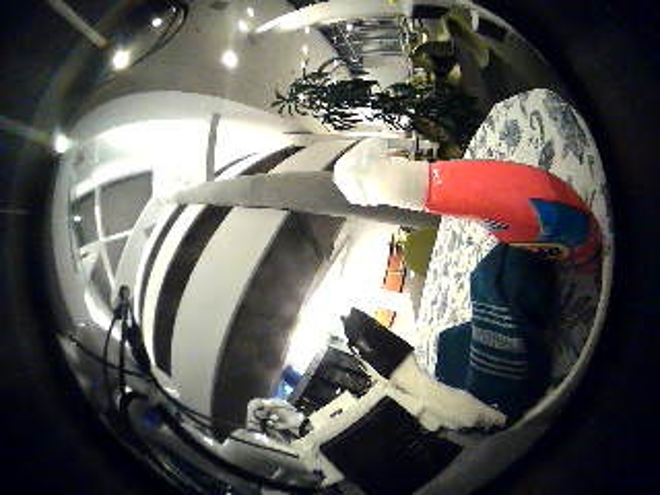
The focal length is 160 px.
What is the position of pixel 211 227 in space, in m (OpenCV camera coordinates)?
(-2.737, -0.394, 3.172)

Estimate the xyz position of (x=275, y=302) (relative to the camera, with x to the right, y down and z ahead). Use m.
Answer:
(-0.828, 0.911, 2.339)

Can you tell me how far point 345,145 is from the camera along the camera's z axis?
3.460m

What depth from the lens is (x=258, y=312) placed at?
6.716 feet

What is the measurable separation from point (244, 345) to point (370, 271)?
4.134 m

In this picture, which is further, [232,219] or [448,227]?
[232,219]

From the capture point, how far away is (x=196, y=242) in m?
2.954

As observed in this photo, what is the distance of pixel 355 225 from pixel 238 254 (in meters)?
4.341

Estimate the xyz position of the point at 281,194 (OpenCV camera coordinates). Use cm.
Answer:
(-63.8, -68.7, 207.3)

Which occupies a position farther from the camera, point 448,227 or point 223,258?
point 223,258

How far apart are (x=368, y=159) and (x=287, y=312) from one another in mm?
3042

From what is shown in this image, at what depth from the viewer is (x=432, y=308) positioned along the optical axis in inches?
20.68

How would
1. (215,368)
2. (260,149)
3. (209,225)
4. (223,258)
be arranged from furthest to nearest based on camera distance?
(260,149) → (209,225) → (223,258) → (215,368)

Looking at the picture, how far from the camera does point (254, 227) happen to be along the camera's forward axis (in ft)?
7.265

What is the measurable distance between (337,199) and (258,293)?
1608 millimetres

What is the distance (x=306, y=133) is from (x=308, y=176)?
145.30 inches

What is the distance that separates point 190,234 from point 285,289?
276.3 centimetres

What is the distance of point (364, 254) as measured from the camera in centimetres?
524.6

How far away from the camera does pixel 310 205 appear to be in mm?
1960

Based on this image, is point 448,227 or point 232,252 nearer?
point 448,227

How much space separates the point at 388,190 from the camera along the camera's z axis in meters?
0.087

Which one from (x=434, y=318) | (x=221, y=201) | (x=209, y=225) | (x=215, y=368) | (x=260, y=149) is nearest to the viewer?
(x=434, y=318)

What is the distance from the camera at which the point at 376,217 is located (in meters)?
1.674
